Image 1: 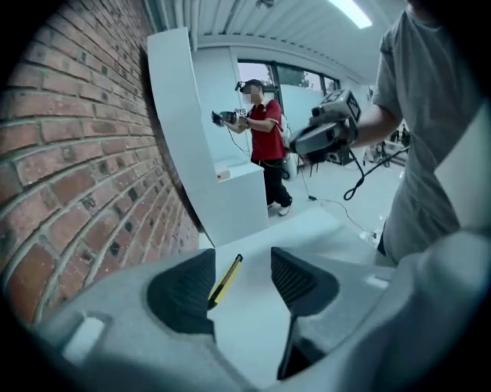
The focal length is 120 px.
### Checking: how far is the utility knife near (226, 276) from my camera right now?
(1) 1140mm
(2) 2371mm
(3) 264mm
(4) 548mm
(3) 264mm

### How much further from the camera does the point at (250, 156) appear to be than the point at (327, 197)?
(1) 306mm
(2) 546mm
(2) 546mm

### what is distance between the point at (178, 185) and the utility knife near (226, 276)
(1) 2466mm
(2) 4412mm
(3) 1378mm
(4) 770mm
(4) 770mm

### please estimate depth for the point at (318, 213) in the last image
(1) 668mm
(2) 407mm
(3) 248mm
(2) 407mm

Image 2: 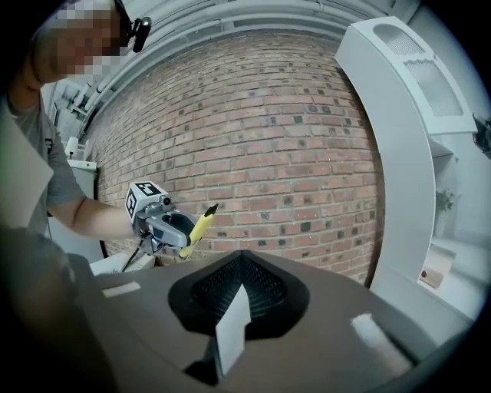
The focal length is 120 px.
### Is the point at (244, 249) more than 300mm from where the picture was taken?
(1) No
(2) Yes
(2) Yes

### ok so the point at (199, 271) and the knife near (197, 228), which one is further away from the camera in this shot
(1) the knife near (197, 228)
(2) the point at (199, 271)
(1) the knife near (197, 228)

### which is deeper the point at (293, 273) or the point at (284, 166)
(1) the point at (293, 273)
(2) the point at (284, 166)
(2) the point at (284, 166)

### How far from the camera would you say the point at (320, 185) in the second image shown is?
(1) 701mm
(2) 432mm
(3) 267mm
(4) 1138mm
(2) 432mm

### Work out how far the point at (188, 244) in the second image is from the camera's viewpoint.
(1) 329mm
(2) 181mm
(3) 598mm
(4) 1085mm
(2) 181mm

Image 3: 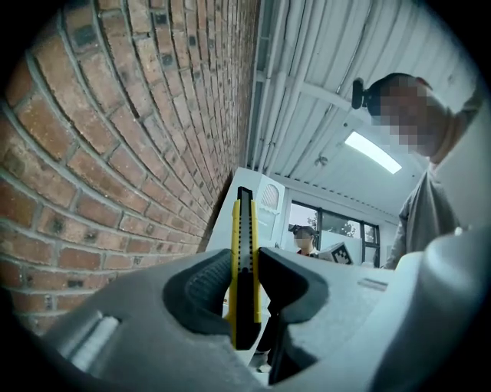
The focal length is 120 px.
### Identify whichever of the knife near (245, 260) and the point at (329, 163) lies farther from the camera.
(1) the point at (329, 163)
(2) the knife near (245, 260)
(1) the point at (329, 163)

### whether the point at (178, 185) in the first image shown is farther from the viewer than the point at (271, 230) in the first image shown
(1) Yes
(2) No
(1) Yes

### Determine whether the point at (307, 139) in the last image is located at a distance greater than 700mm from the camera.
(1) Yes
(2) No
(1) Yes

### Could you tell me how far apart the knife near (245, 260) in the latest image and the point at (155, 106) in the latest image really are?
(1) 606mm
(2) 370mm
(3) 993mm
(2) 370mm

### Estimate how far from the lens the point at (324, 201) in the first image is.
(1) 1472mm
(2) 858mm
(1) 1472mm

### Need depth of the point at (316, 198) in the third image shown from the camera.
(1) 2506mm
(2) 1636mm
(1) 2506mm

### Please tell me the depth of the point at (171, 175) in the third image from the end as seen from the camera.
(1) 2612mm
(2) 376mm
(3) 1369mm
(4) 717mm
(4) 717mm

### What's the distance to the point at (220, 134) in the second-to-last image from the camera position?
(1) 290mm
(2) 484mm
(2) 484mm

